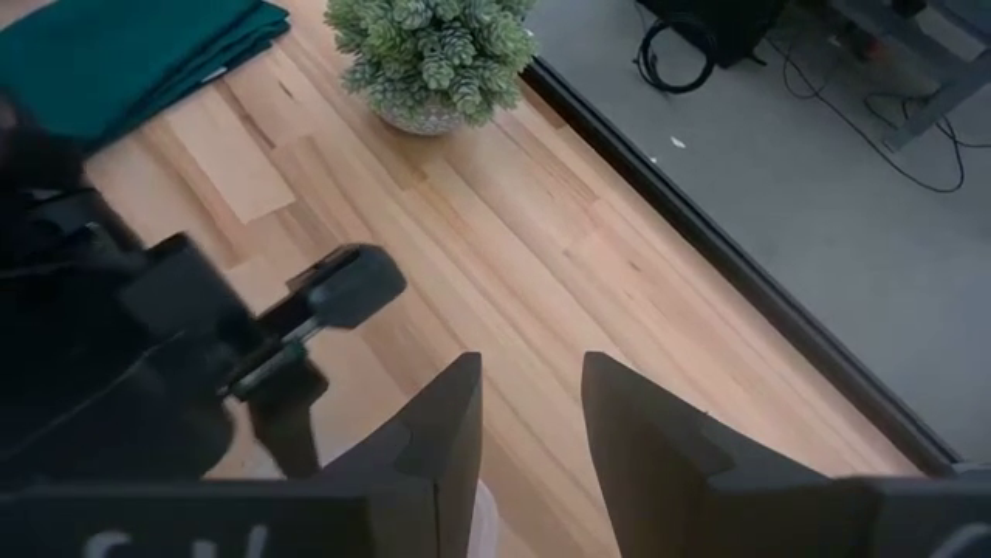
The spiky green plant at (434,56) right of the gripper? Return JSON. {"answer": false}
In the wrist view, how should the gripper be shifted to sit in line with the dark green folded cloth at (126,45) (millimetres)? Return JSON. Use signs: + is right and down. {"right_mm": -289, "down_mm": -91}
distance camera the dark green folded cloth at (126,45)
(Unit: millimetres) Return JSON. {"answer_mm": 378}
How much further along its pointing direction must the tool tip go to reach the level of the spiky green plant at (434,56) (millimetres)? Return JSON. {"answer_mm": 257}
